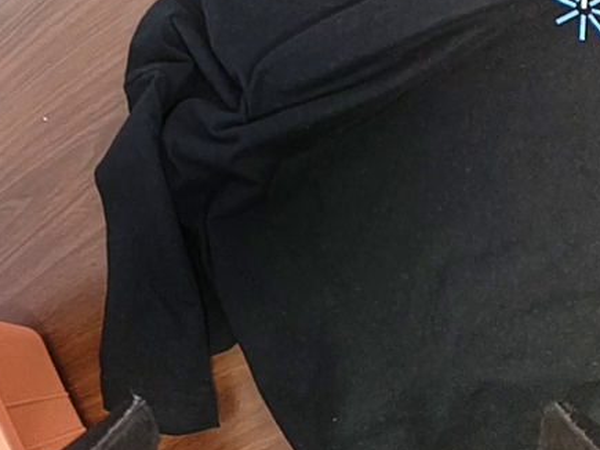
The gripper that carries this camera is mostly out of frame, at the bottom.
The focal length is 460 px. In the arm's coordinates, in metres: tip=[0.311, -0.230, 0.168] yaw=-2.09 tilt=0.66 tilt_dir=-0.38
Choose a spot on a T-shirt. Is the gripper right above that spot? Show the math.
T-shirt: at (469, 195)
Going straight down, the gripper lands at: (376, 353)
Error right in the picture: about 0.053 m
Error up in the picture: about 0.087 m
Picture right, in the arm's axes = (cos(yaw), sin(yaw)) = (cos(-2.09), sin(-2.09)) = (-0.496, -0.868)
Picture up, in the arm's axes = (-sin(yaw), cos(yaw)) = (0.868, -0.496)
Move = error right * picture right + error up * picture up = 0.053 * (-0.496, -0.868) + 0.087 * (0.868, -0.496) = (0.049, -0.089) m
Target = tip + move = (0.311, -0.230) + (0.049, -0.089) = (0.360, -0.319) m
Length of the move = sqrt(0.049^2 + (-0.089)^2) = 0.102 m
Lined up (within 0.02 m)? 0.102 >= 0.02, so no
